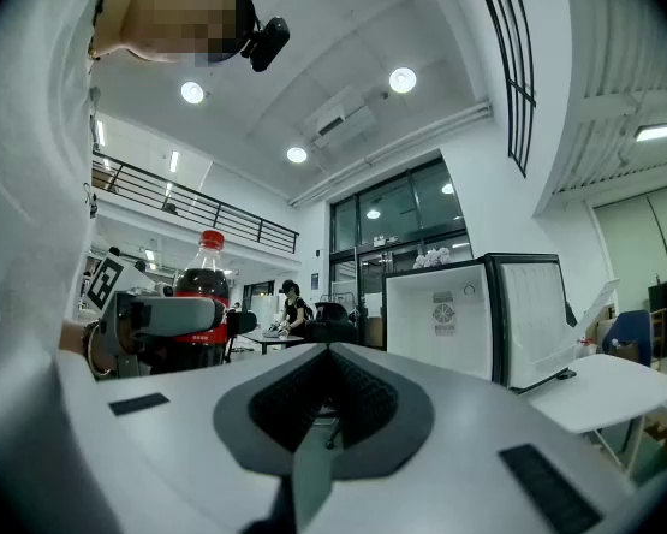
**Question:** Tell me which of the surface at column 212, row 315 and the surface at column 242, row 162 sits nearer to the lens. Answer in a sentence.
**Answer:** From the camera's viewpoint, the closer of the surface at column 212, row 315 and the surface at column 242, row 162 is the surface at column 212, row 315.

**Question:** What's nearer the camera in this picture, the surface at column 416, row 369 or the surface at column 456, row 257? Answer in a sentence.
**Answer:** Weighing the surface at column 416, row 369 against the surface at column 456, row 257 for camera distance, the nearer is the surface at column 416, row 369.

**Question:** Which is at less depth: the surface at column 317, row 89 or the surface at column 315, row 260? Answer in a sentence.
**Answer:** Depth-wise, of the surface at column 317, row 89 and the surface at column 315, row 260, the nearer is the surface at column 317, row 89.

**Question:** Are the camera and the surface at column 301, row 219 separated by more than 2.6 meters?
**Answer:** yes

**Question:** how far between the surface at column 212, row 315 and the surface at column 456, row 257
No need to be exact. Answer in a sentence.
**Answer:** The 3D distance between the surface at column 212, row 315 and the surface at column 456, row 257 comes to 3.9 meters.

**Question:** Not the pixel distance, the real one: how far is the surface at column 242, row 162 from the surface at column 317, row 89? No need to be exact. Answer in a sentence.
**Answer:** The direct distance between the surface at column 242, row 162 and the surface at column 317, row 89 works out to 2.6 meters.

